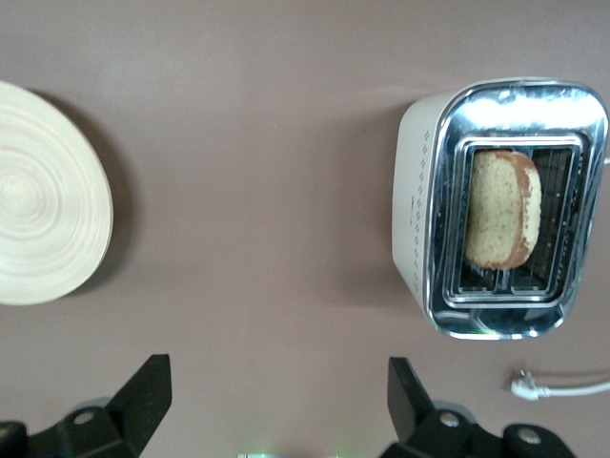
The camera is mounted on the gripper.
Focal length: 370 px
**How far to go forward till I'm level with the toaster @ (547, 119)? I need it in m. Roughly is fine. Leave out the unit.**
0.16

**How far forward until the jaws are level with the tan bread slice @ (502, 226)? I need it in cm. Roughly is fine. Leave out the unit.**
16

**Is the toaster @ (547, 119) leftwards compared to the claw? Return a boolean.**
False

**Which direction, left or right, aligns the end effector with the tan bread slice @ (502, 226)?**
right

